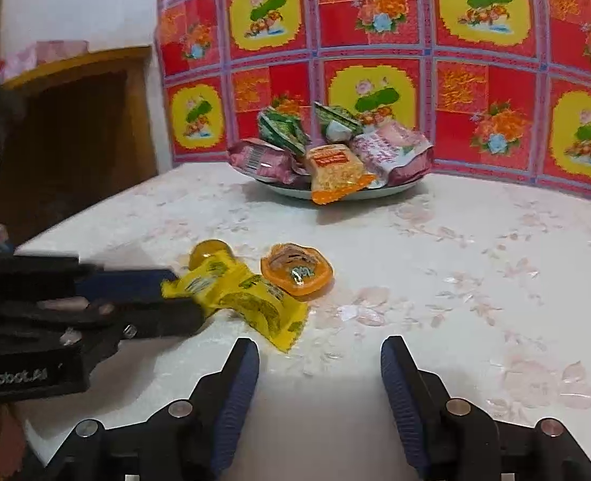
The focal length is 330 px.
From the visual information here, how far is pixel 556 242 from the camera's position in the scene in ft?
0.632

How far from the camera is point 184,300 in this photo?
0.141 metres

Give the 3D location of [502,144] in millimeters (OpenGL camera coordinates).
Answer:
(255, 124, -338)

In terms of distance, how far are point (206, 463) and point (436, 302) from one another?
13.3 cm

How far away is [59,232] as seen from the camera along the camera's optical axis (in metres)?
0.307

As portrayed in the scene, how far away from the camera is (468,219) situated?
0.796 ft

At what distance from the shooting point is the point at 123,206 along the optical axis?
0.354 metres

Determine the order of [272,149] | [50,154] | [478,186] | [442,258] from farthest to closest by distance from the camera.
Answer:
[50,154] → [478,186] → [272,149] → [442,258]

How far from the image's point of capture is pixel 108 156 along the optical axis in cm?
59.4

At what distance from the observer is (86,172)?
0.654 metres

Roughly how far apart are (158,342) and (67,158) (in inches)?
30.58

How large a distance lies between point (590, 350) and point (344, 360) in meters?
0.122

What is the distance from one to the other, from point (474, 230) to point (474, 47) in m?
0.252

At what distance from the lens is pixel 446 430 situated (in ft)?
0.214

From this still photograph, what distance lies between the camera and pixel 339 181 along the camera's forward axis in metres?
0.240

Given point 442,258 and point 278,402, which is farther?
point 442,258

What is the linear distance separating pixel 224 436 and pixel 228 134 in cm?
49.5

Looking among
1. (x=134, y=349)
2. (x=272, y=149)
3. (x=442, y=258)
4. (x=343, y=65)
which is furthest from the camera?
(x=343, y=65)

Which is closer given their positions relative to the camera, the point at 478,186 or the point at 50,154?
the point at 478,186

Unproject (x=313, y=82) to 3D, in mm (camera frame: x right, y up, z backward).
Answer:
(21, 217, -412)

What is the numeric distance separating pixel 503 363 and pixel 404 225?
5.79 inches

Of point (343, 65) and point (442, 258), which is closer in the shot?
point (442, 258)

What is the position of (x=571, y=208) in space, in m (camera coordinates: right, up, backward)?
(0.277, 0.038, -0.244)
